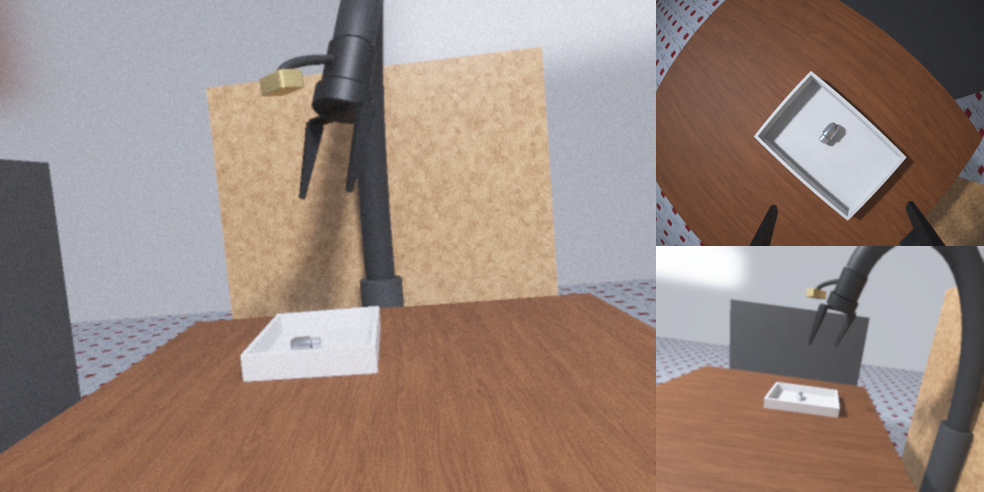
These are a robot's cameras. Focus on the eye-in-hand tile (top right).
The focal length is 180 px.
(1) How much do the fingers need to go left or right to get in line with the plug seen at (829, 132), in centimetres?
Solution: 1.1 centimeters to the left
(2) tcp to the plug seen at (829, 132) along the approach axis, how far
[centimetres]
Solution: 19.2 centimeters
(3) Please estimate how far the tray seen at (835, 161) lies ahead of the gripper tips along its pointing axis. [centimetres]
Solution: 19.3 centimeters
